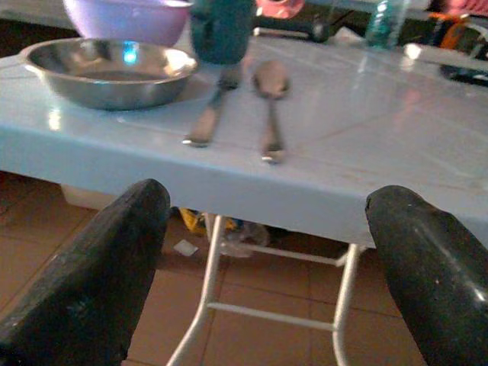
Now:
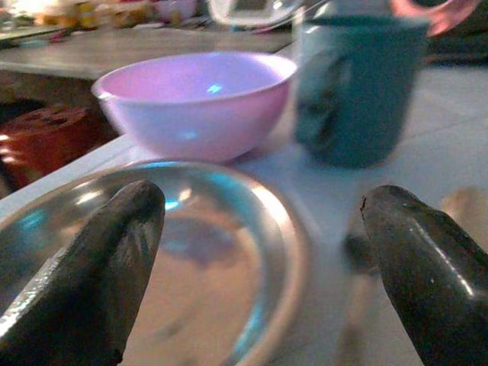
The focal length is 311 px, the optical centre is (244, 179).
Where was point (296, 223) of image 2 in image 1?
[195, 60]
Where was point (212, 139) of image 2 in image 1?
[144, 34]
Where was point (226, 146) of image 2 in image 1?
[151, 41]
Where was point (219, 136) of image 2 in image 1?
[148, 33]
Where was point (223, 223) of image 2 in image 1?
[156, 70]
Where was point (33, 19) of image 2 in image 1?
out of view
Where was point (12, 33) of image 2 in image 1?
out of view
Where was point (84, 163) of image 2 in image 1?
hidden
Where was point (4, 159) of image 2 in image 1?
out of view
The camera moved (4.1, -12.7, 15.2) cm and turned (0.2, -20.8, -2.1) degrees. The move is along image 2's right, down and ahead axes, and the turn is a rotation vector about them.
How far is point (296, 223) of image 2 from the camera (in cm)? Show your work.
Same point in image 1: (195, 60)
Lens distortion: small
Corrected for the turn = (195, 60) rotated by (-0.2, 20.8, 2.1) degrees = (314, 60)
Parallax in y = 60 - 223 = -163 px
Pixels from centre = 60 - 179 = -119 px
Depth = (focal length * move down - pixels from centre * move ahead) / parallax = (311 * (-12.7) - (-119) * 15.2) / (-163) = (-3949.7 - (-1808.8)) / (-163) = -2140.9 / (-163) = 13.1 cm
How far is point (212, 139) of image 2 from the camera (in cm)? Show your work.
Same point in image 1: (144, 34)
Lens distortion: small
Corrected for the turn = (144, 34) rotated by (-0.2, 20.8, 2.1) degrees = (265, 40)
Parallax in y = 40 - 139 = -99 px
Pixels from centre = 40 - 179 = -139 px
Depth = (focal length * move down - pixels from centre * move ahead) / parallax = (311 * (-12.7) - (-139) * 15.2) / (-99) = (-3949.7 - (-2112.8)) / (-99) = -1836.9 / (-99) = 18.6 cm
